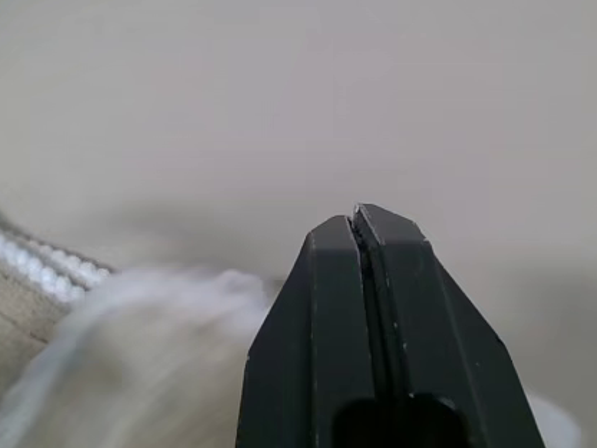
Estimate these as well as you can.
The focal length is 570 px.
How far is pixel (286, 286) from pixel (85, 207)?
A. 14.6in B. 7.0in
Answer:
B.
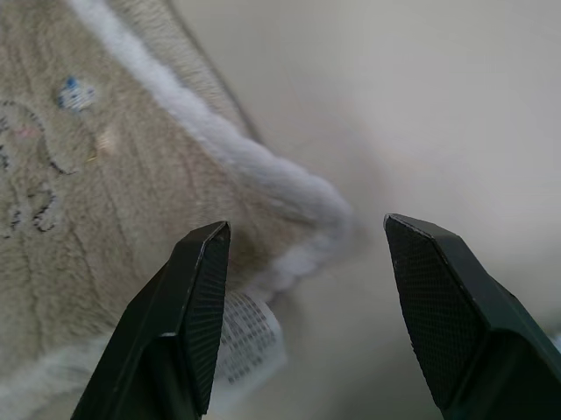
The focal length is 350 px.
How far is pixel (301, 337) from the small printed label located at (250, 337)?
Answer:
0.6in
